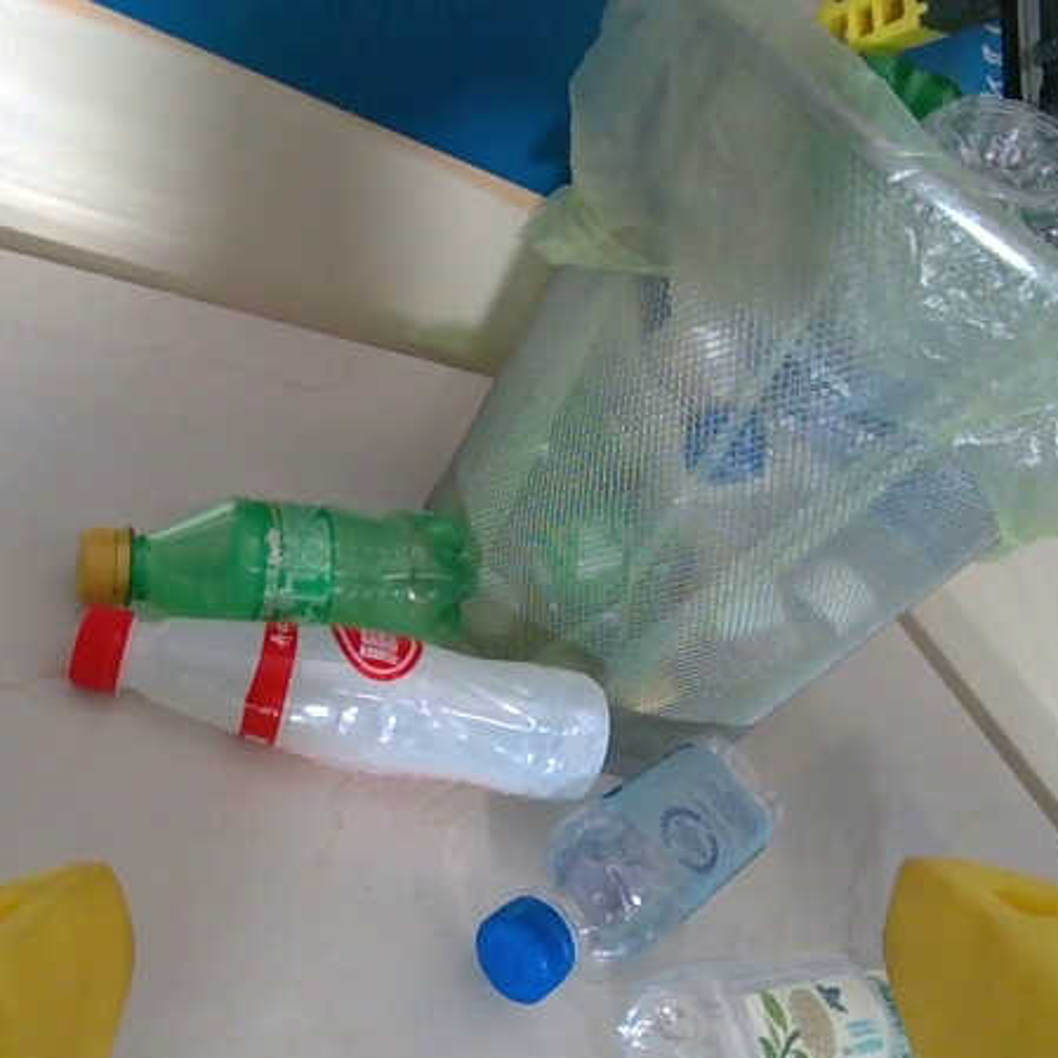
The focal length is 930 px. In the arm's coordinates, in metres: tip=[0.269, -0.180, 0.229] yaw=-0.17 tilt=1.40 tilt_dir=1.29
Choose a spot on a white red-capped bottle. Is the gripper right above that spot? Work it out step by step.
White red-capped bottle: at (340, 696)
Where the gripper would land: below the picture
Error right in the picture ≈ 0.029 m
Error up in the picture ≈ 0.186 m
Picture right, in the arm's axes = (cos(yaw), sin(yaw)) = (cos(-0.17), sin(-0.17)) = (0.986, -0.169)
Picture up, in the arm's axes = (-sin(yaw), cos(yaw)) = (0.169, 0.986)
Move = error right · picture right + error up · picture up = 0.029 · (0.986, -0.169) + 0.186 · (0.169, 0.986) = (0.060, 0.178) m
New position = tip + move = (0.269, -0.180) + (0.060, 0.178) = (0.329, -0.002) m
Length of the move = √(0.060² + 0.178²) = 0.188 m
Lined up (within 0.02 m)? 0.188 ≥ 0.02, so no
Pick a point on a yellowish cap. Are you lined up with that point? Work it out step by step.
Yellowish cap: at (104, 554)
Where the gripper would land: below the picture
Error right in the picture ≈ -0.067 m
Error up in the picture ≈ 0.225 m
Picture right, in the arm's axes = (cos(yaw), sin(yaw)) = (cos(-0.17), sin(-0.17)) = (0.986, -0.169)
Picture up, in the arm's axes = (-sin(yaw), cos(yaw)) = (0.169, 0.986)
Move = error right · picture right + error up · picture up = -0.067 · (0.986, -0.169) + 0.225 · (0.169, 0.986) = (-0.028, 0.233) m
New position = tip + move = (0.269, -0.180) + (-0.028, 0.233) = (0.241, 0.053) m
Length of the move = √((-0.028)² + 0.233²) = 0.235 m
Lined up (within 0.02 m)? 0.235 ≥ 0.02, so no
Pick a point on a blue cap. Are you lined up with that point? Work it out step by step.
Blue cap: at (524, 943)
Where the gripper would land: below the picture
Error right in the picture ≈ 0.107 m
Error up in the picture ≈ 0.115 m
Picture right, in the arm's axes = (cos(yaw), sin(yaw)) = (cos(-0.17), sin(-0.17)) = (0.986, -0.169)
Picture up, in the arm's axes = (-sin(yaw), cos(yaw)) = (0.169, 0.986)
Move = error right · picture right + error up · picture up = 0.107 · (0.986, -0.169) + 0.115 · (0.169, 0.986) = (0.125, 0.095) m
New position = tip + move = (0.269, -0.180) + (0.125, 0.095) = (0.394, -0.085) m
Length of the move = √(0.125² + 0.095²) = 0.157 m
Lined up (within 0.02 m)? 0.157 ≥ 0.02, so no
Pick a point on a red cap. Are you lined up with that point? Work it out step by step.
Red cap: at (95, 670)
Where the gripper would land: below the picture
Error right in the picture ≈ -0.052 m
Error up in the picture ≈ 0.180 m
Picture right, in the arm's axes = (cos(yaw), sin(yaw)) = (cos(-0.17), sin(-0.17)) = (0.986, -0.169)
Picture up, in the arm's axes = (-sin(yaw), cos(yaw)) = (0.169, 0.986)
Move = error right · picture right + error up · picture up = -0.052 · (0.986, -0.169) + 0.180 · (0.169, 0.986) = (-0.021, 0.186) m
New position = tip + move = (0.269, -0.180) + (-0.021, 0.186) = (0.248, 0.006) m
Length of the move = √((-0.021)² + 0.186²) = 0.187 m
Lined up (within 0.02 m)? 0.187 ≥ 0.02, so no
